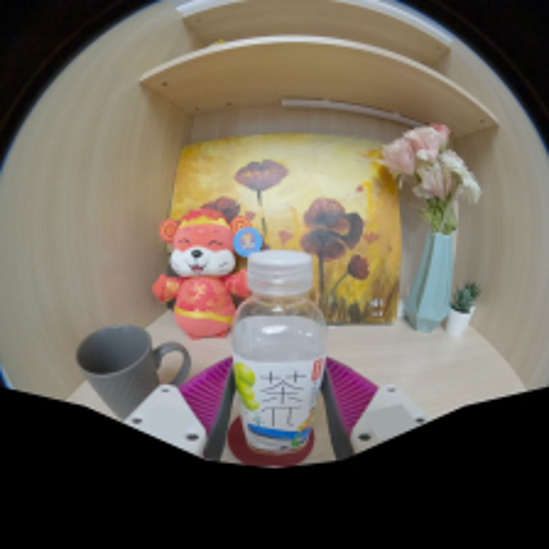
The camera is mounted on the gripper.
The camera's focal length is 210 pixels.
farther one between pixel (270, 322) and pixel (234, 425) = Pixel (234, 425)
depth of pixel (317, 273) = 40 cm
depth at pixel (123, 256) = 31 cm
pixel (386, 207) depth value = 38 cm
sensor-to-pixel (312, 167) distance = 39 cm
